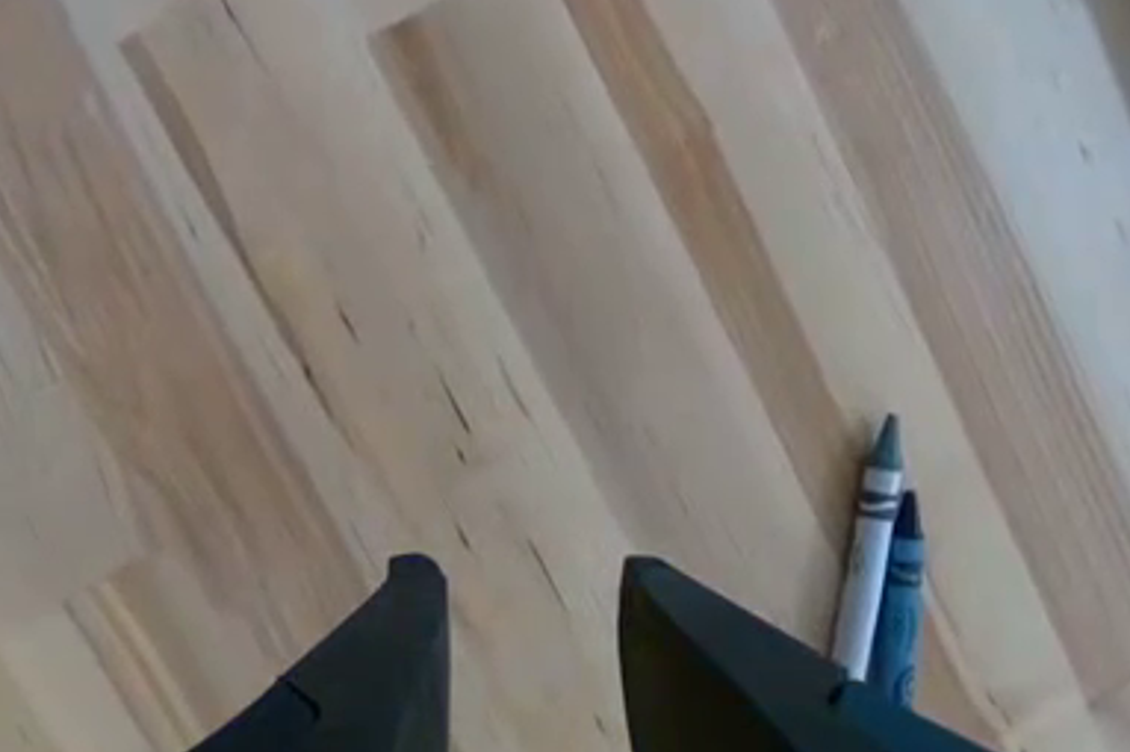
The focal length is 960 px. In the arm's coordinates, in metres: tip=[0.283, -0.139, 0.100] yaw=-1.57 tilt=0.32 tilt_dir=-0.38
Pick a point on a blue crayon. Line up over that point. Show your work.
Blue crayon: at (901, 606)
Spot straight below the gripper: (448, 484)
Error right in the picture ≈ 0.111 m
Error up in the picture ≈ -0.031 m
Picture right, in the arm's axes = (cos(yaw), sin(yaw)) = (cos(-1.57), sin(-1.57)) = (0.001, -1.000)
Picture up, in the arm's axes = (-sin(yaw), cos(yaw)) = (1.000, 0.001)
Move = error right × picture right + error up × picture up = 0.111 × (0.001, -1.000) + (-0.031) × (1.000, 0.001) = (-0.031, -0.111) m
Goal = tip + move = (0.283, -0.139) + (-0.031, -0.111) = (0.252, -0.250) m
Distance to move = √((-0.031)² + (-0.111)²) = 0.115 m
Lined up before moving (within 0.02 m)? 0.115 ≥ 0.02, so no
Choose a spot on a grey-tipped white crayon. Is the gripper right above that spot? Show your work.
Grey-tipped white crayon: at (883, 482)
Spot straight below the gripper: (448, 484)
Error right in the picture ≈ 0.104 m
Error up in the picture ≈ 0.000 m
Picture right, in the arm's axes = (cos(yaw), sin(yaw)) = (cos(-1.57), sin(-1.57)) = (0.001, -1.000)
Picture up, in the arm's axes = (-sin(yaw), cos(yaw)) = (1.000, 0.001)
Move = error right × picture right + error up × picture up = 0.104 × (0.001, -1.000) + 0.000 × (1.000, 0.001) = (0.000, -0.104) m
Goal = tip + move = (0.283, -0.139) + (0.000, -0.104) = (0.283, -0.243) m
Distance to move = √(0.000² + (-0.104)²) = 0.104 m
Lined up (within 0.02 m)? 0.104 ≥ 0.02, so no
